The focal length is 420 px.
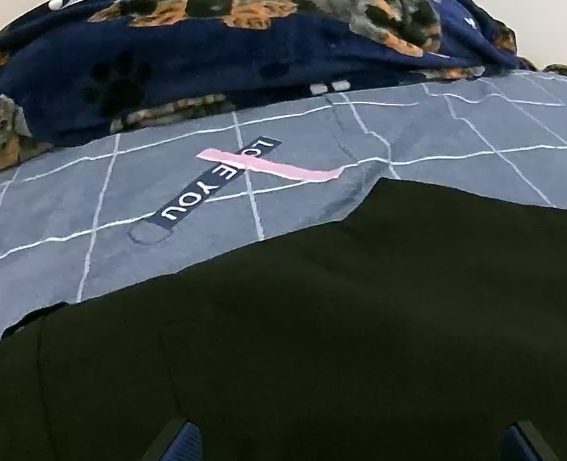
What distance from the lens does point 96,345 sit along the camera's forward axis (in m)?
0.18

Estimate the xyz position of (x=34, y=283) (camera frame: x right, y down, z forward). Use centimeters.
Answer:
(-17.5, 2.8, 25.3)

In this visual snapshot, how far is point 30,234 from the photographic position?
0.30 metres

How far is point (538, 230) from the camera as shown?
0.25m

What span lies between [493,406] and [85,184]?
350mm

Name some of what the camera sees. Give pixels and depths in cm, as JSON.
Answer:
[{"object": "blue grid-patterned bed sheet", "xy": [42, 270], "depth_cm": 26.3}, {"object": "navy dog-print blanket", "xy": [226, 45], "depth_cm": 40.1}]

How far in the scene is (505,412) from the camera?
151 millimetres

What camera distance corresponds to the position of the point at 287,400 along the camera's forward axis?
0.523 feet

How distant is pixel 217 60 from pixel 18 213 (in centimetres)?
23.8

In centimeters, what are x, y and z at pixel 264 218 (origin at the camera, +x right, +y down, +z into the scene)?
(-1.3, -0.8, 29.0)

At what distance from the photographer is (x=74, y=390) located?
16.0cm

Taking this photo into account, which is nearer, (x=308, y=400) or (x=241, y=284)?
(x=308, y=400)

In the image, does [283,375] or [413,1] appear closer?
[283,375]

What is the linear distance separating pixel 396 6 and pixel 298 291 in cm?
40.9

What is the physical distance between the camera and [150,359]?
0.17 metres

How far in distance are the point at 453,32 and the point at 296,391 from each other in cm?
50.2

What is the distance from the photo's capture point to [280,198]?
1.008ft

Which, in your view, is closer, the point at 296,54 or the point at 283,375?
the point at 283,375
